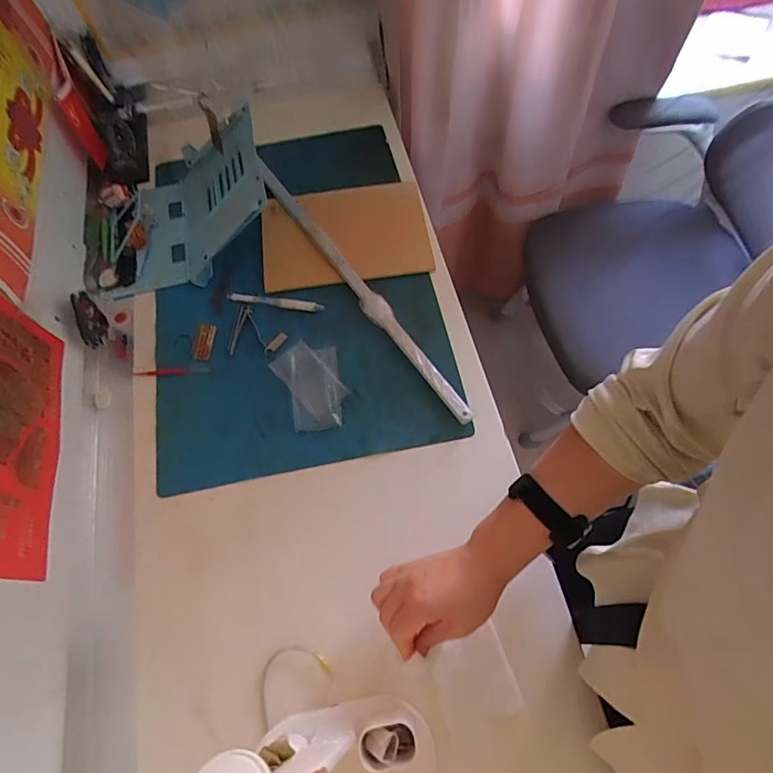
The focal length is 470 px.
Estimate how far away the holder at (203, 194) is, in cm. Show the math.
Opposite edges: (250, 108), (107, 293)
Real size across the view ≈ 34.0 cm
Size in pixels = √((250 - 107)² + (293 - 108)²) = 234 px
Depth = focal length · real size / size in pixels = 470 · 34.0 / 234 = 68.3 cm
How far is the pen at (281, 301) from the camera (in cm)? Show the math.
Opposite edges: (226, 297), (324, 308)
Real size across the view ≈ 13.8 cm
Size in pixels = √((324 - 226)² + (308 - 297)²) = 99 px
Depth = focal length · real size / size in pixels = 470 · 13.8 / 99 = 65.5 cm
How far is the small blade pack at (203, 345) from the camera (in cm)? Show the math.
Opposite edges: (209, 323), (199, 361)
Real size across the view ≈ 5.4 cm
Size in pixels = √((209 - 199)² + (361 - 323)²) = 39 px
Depth = focal length · real size / size in pixels = 470 · 5.4 / 39 = 65.1 cm
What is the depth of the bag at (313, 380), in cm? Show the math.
Opposite edges: (297, 340), (325, 430)
Real size across the view ≈ 12.0 cm
Size in pixels = √((325 - 297)² + (430 - 340)²) = 94 px
Depth = focal length · real size / size in pixels = 470 · 12.0 / 94 = 60.0 cm
